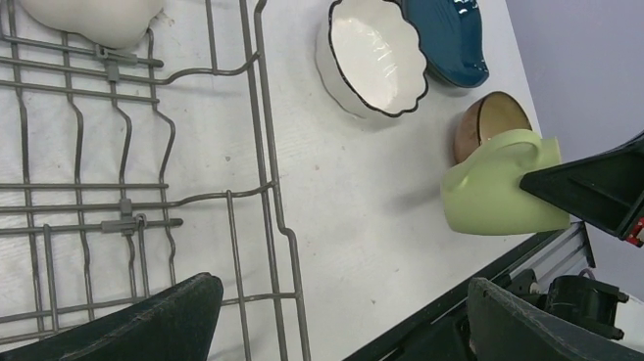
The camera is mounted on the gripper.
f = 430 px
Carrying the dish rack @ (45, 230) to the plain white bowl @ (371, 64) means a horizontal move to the right in the frame.
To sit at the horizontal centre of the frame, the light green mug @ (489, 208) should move left.
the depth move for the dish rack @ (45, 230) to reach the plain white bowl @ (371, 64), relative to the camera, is farther
